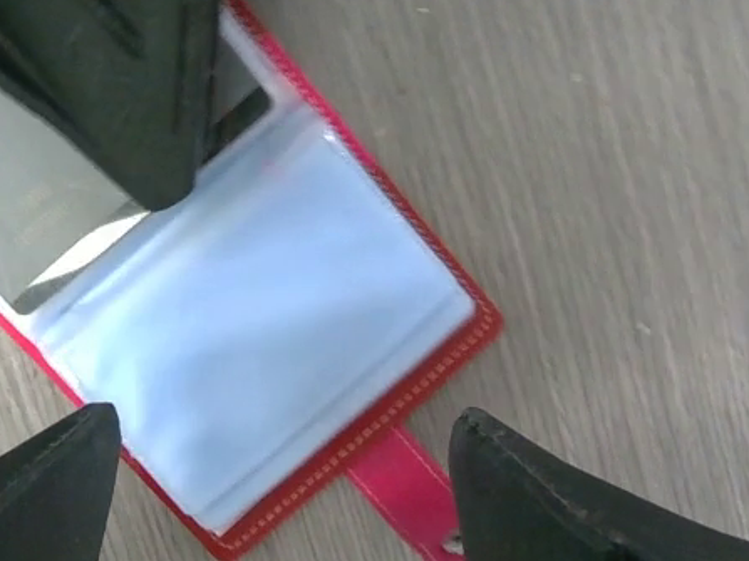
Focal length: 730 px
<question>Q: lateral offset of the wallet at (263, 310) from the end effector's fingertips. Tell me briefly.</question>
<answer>Maybe 0.4 centimeters to the left.</answer>
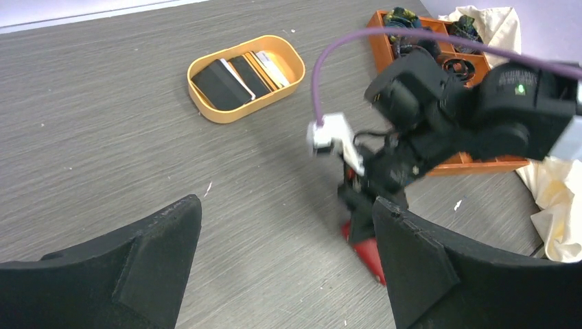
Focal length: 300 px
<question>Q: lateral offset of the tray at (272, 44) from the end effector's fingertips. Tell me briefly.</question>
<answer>Maybe 3.0 centimeters to the left.</answer>
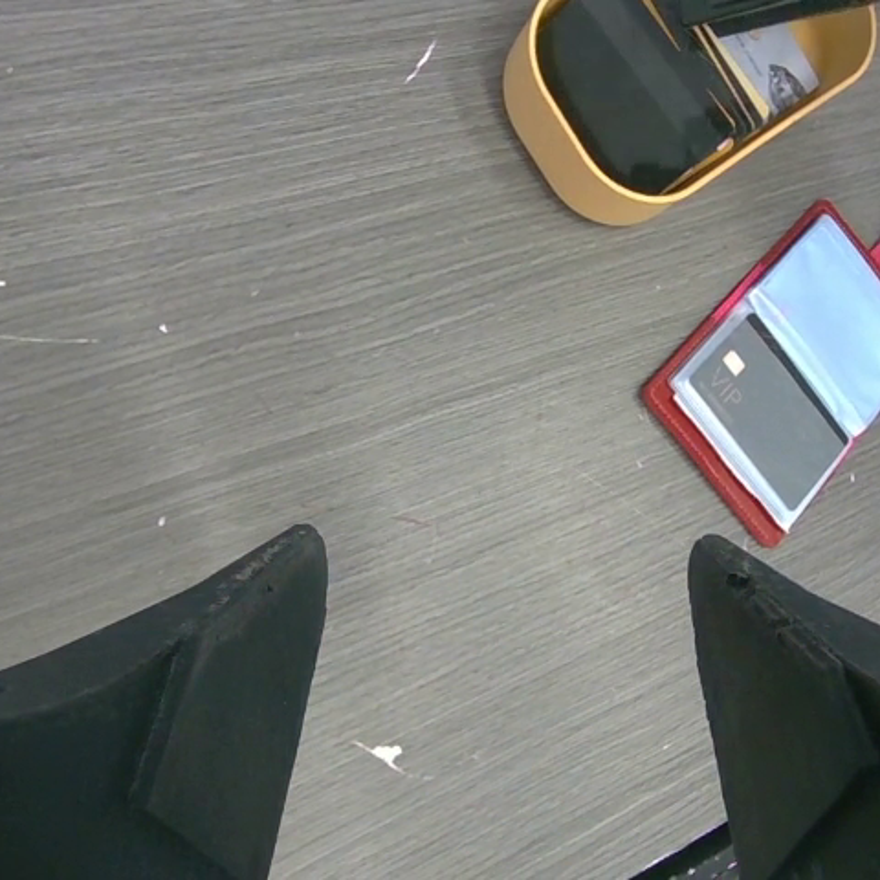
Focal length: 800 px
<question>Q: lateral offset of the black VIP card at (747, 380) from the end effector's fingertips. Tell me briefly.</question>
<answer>Maybe 11.3 centimeters to the right.</answer>
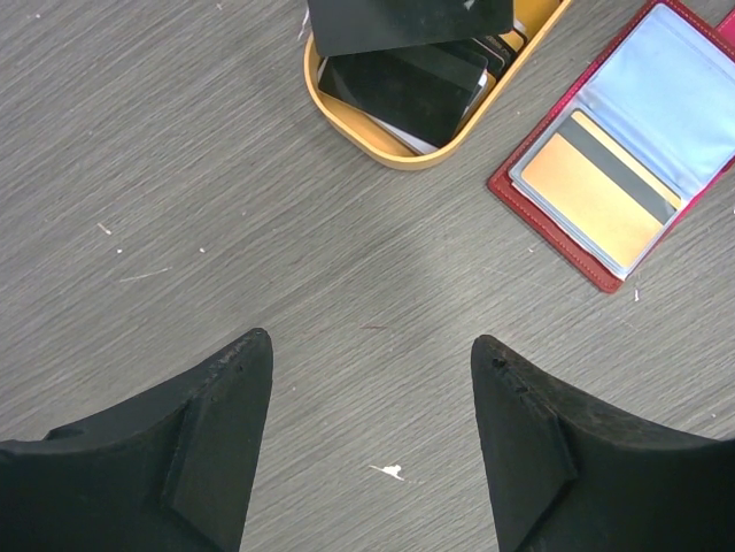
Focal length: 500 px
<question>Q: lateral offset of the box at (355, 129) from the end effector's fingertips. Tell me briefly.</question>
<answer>Maybe 1.1 centimeters to the left.</answer>
